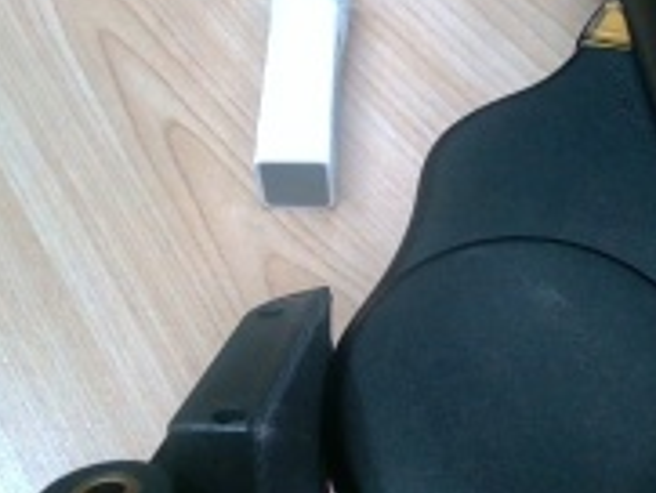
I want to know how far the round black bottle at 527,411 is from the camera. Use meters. around 0.087 meters
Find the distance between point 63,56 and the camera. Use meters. around 0.264 meters
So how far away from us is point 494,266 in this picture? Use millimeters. around 98 millimeters
